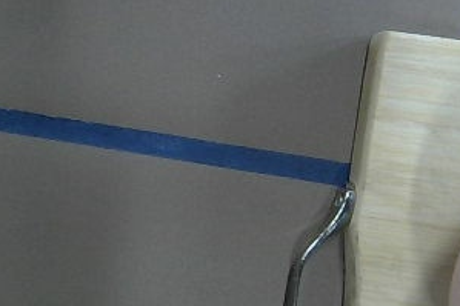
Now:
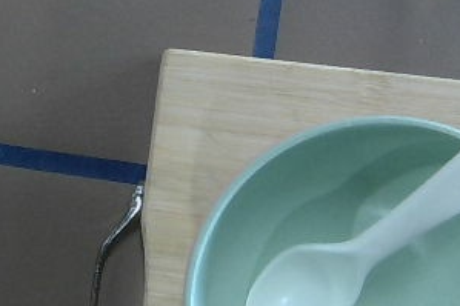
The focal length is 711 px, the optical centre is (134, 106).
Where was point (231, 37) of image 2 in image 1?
[447, 19]
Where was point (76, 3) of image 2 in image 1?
out of view
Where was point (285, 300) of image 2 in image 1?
out of view
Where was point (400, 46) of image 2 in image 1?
out of view
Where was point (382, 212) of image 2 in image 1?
out of view
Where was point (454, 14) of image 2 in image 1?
out of view
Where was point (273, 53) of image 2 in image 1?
out of view
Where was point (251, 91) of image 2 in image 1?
out of view
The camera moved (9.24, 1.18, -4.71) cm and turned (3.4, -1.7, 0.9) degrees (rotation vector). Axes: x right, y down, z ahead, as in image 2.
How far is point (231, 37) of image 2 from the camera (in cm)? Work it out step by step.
Match in image 1: (447, 19)
Lens distortion: small
Corrected for the turn = (447, 19) rotated by (-3.4, 1.7, -0.9) degrees = (470, 56)
Parallax in x = 470 - 231 = 239 px
Pixels from centre = 470 - 134 = 336 px
Depth = (focal length * move right - pixels from centre * move ahead) / parallax = (711 * 9.24 - 336 * (-4.71)) / 239 = (6569.64 - (-1582.56)) / 239 = 8152.2 / 239 = 34.1 cm
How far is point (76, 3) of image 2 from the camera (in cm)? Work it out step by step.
Match in image 1: out of view, so can't triangulate
Depth: about 34.3 cm
